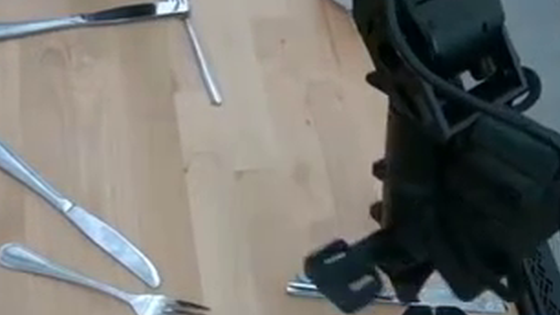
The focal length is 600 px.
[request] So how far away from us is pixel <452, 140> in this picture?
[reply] 0.339 m
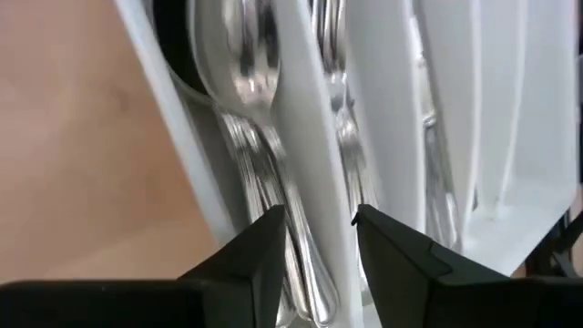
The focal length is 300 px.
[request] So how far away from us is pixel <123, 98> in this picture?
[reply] 0.121 m
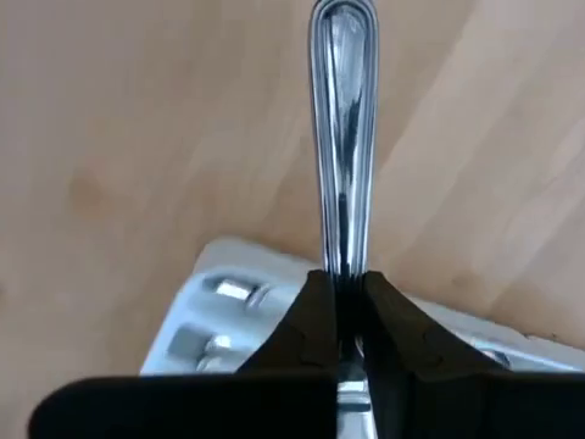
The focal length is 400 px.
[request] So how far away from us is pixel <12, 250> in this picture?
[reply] 0.199 m
